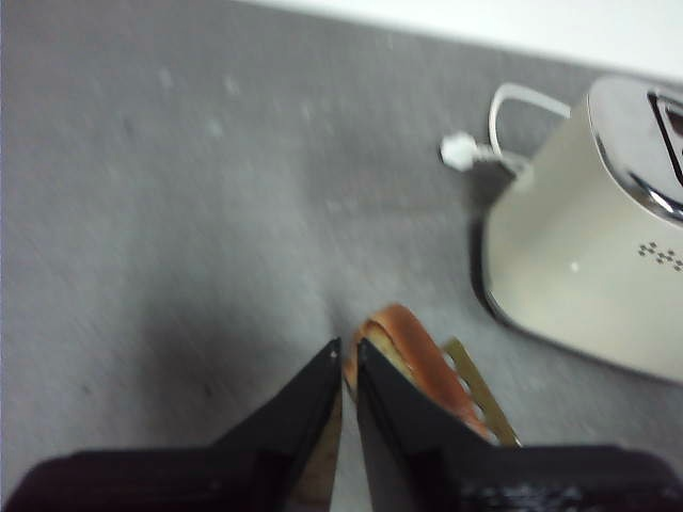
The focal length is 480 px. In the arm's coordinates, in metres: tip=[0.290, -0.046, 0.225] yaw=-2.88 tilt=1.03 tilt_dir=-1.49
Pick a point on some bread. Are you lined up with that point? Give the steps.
Bread: at (392, 330)
Spot straight below the gripper: (247, 502)
Error right in the picture ~ 0.046 m
Error up in the picture ~ 0.055 m
Picture right, in the arm's axes = (cos(yaw), sin(yaw)) = (cos(-2.88), sin(-2.88)) = (-0.966, -0.259)
Picture up, in the arm's axes = (-sin(yaw), cos(yaw)) = (0.259, -0.966)
Move = error right * picture right + error up * picture up = 0.046 * (-0.966, -0.259) + 0.055 * (0.259, -0.966) = (-0.030, -0.065) m
Goal = tip + move = (0.290, -0.046) + (-0.030, -0.065) = (0.260, -0.111) m
Length of the move = sqrt((-0.030)**2 + (-0.065)**2) = 0.072 m
Lined up (within 0.02 m)? 0.072 >= 0.02, so no
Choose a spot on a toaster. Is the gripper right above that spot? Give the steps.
Toaster: at (582, 237)
Spot straight below the gripper: (247, 502)
Error right in the picture ~ 0.188 m
Error up in the picture ~ 0.149 m
Picture right, in the arm's axes = (cos(yaw), sin(yaw)) = (cos(-2.88), sin(-2.88)) = (-0.966, -0.259)
Picture up, in the arm's axes = (-sin(yaw), cos(yaw)) = (0.259, -0.966)
Move = error right * picture right + error up * picture up = 0.188 * (-0.966, -0.259) + 0.149 * (0.259, -0.966) = (-0.143, -0.193) m
Goal = tip + move = (0.290, -0.046) + (-0.143, -0.193) = (0.147, -0.239) m
Length of the move = sqrt((-0.143)**2 + (-0.193)**2) = 0.240 m
Lined up (within 0.02 m)? 0.240 >= 0.02, so no
